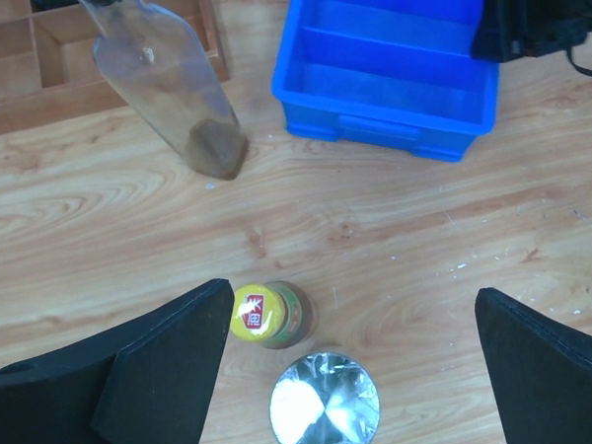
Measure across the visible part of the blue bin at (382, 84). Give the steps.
Actual size ≈ 20.7 cm
Edge pixels: (273, 80), (497, 80)
Size in pixels = 497 − 273 = 224 px
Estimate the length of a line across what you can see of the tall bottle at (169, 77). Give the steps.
Actual size ≈ 6.5 cm
Edge pixels: (136, 110), (202, 46)
Size in pixels = √((202 − 136)² + (110 − 46)²) = 92 px
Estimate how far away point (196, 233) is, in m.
0.434
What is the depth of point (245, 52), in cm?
47.4
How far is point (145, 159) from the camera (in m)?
0.447
